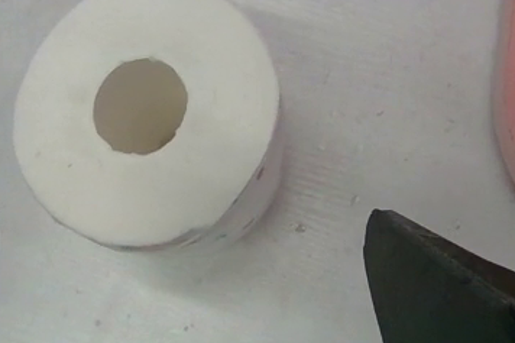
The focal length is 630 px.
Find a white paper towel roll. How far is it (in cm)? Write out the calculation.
Pixel: (146, 132)
Endpoints: (14, 117), (277, 111)
Apparent span = √((277 - 14)² + (117 - 111)²) = 263 px
Actual span ≈ 10.6 cm
Distance = focal length · actual span / apparent span = 630 · 10.6 / 263 = 25.4 cm
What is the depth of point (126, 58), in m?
0.254
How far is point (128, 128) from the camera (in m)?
0.263
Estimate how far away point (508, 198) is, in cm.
32.7
